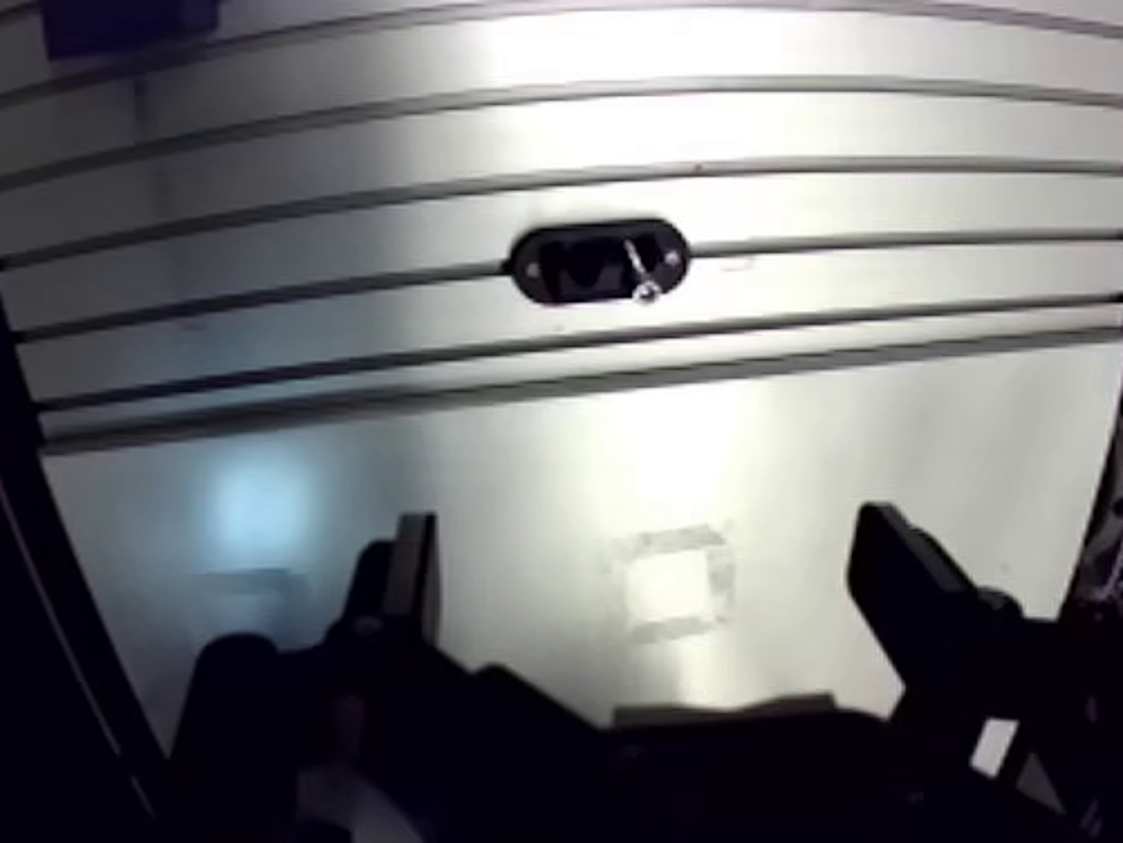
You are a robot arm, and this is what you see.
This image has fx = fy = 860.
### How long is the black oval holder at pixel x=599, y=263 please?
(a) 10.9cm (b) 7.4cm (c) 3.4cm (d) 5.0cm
(a)

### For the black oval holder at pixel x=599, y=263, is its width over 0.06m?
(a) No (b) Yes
(a)

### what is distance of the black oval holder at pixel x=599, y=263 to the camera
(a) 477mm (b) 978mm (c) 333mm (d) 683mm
(a)

